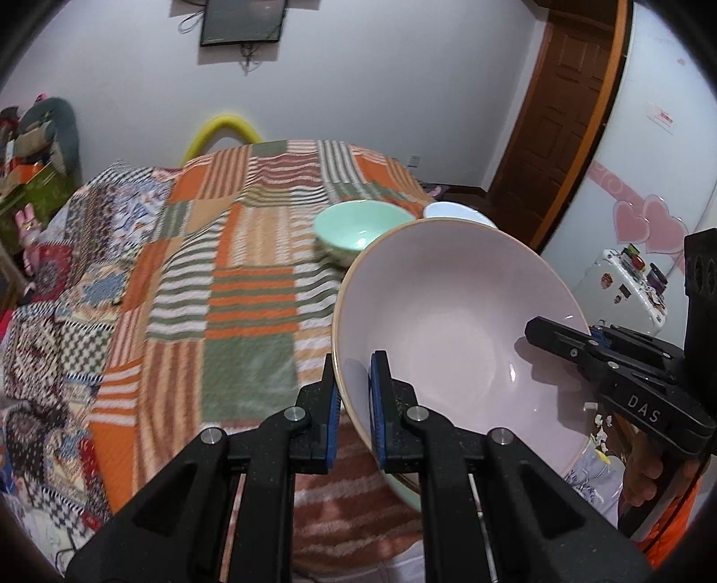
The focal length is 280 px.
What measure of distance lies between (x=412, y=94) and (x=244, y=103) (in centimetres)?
101.7

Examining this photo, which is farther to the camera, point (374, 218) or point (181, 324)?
point (374, 218)

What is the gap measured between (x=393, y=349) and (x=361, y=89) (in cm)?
163.5

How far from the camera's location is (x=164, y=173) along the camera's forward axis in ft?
2.223

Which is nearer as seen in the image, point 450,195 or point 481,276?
point 481,276

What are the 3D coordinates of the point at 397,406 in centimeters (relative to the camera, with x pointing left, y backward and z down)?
(-1.2, -8.3, 3.8)

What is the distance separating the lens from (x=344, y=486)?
0.207 m

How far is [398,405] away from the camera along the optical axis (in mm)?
83

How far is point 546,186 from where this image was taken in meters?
1.595

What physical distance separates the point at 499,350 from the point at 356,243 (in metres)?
0.297

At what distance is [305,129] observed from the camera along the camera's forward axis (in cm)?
135.4

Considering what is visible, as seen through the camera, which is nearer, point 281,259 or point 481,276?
point 481,276

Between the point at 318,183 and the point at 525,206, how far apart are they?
1.890 meters

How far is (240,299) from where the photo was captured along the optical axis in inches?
12.92

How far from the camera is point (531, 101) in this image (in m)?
1.478

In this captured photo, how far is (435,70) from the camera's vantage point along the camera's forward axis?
4.243 feet

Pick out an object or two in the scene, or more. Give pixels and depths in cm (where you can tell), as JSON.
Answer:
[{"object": "round table", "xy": [233, 287], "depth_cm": 33.8}, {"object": "wooden door", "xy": [556, 117], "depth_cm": 133.0}, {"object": "small white fridge", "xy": [623, 287]}]

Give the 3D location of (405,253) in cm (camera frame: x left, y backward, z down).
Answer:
(-2.5, -14.8, -2.0)
